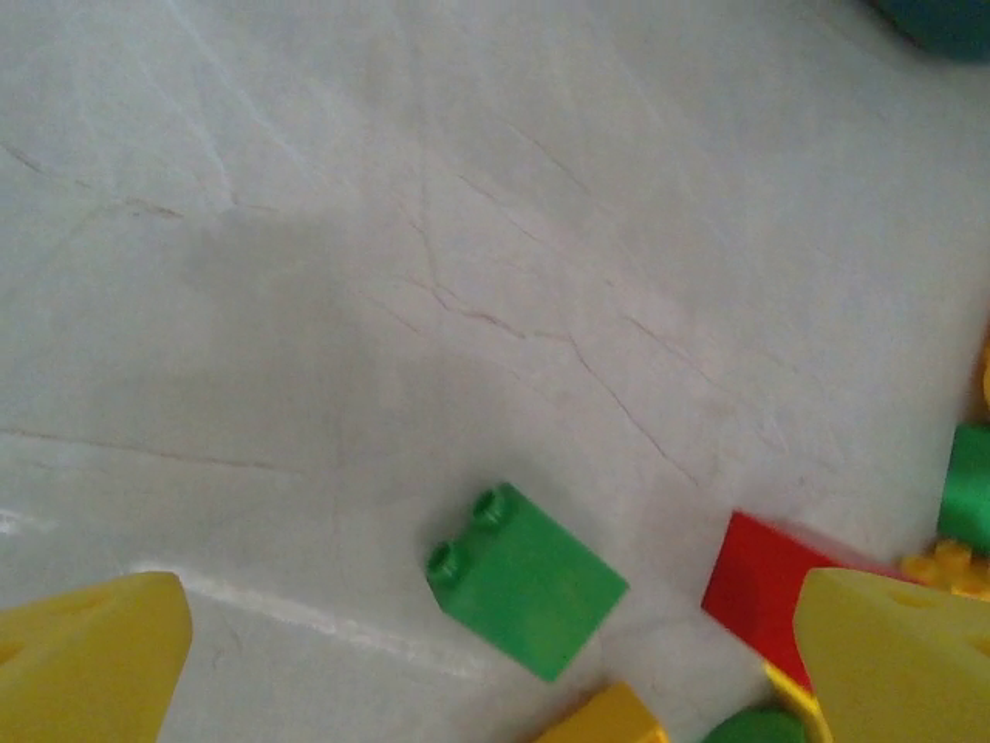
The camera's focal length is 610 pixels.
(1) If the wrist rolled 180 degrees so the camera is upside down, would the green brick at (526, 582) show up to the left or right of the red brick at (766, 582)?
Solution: Right.
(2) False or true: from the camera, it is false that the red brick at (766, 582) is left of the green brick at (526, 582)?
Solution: True.
